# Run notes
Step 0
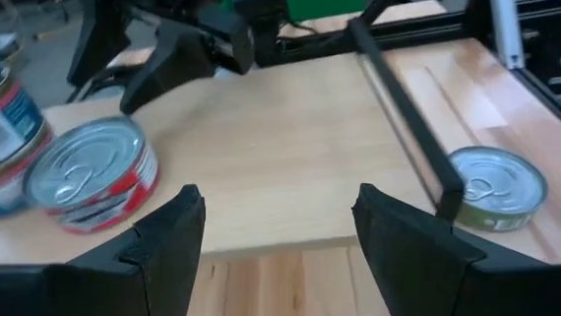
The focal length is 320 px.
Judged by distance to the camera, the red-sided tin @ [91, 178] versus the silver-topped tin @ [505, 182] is closer.
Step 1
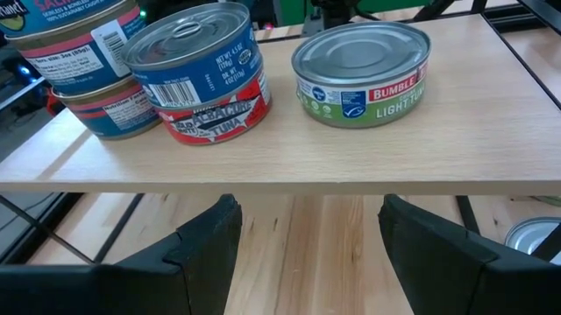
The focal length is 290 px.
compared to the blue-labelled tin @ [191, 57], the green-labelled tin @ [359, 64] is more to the right in this shot.
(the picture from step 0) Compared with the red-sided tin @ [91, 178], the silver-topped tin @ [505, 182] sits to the right in the photo.
